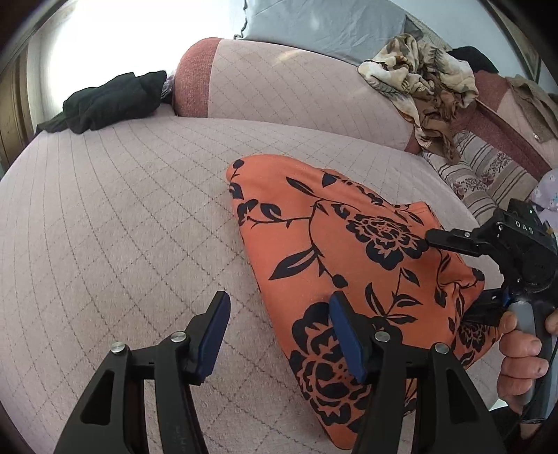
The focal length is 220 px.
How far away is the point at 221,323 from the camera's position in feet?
0.319

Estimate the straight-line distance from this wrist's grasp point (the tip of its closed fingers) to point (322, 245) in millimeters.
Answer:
48

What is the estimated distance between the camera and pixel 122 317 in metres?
0.131

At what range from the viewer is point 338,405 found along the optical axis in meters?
0.090

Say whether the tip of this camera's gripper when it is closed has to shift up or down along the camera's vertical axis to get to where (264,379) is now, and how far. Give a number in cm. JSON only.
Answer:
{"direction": "down", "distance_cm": 6.5}

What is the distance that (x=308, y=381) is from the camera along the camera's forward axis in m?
0.104

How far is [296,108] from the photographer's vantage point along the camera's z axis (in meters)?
0.460

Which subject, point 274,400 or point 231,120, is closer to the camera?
point 274,400

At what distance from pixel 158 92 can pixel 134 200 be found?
1.140ft

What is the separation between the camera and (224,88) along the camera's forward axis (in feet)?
1.303

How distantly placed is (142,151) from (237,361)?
13.08 inches

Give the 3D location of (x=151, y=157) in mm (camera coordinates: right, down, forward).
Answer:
(-193, -126, 270)

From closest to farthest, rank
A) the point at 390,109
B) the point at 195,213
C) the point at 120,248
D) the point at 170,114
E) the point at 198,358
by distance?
the point at 198,358 → the point at 120,248 → the point at 195,213 → the point at 170,114 → the point at 390,109

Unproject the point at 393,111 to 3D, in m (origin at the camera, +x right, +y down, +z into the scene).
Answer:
(0.347, -0.385, 0.489)

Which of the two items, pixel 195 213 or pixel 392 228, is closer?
pixel 392 228

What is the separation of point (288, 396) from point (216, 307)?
0.091m

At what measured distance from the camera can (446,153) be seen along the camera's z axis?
469mm

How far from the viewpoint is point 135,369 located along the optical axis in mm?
58

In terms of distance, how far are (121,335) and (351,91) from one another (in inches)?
25.73

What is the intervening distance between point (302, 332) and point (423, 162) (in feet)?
2.315

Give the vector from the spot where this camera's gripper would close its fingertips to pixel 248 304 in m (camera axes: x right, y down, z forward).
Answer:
(-0.023, 0.018, 0.037)

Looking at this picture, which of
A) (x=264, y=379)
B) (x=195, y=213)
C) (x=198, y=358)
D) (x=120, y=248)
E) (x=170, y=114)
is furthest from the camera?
(x=170, y=114)

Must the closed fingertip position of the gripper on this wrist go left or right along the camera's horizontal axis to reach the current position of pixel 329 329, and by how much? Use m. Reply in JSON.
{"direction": "right", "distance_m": 0.030}

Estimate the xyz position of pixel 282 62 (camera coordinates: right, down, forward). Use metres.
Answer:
(0.012, -0.431, 0.391)

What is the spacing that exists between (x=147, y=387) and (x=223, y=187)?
229 mm

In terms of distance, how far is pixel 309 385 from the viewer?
10.3cm

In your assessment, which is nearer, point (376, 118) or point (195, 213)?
point (195, 213)
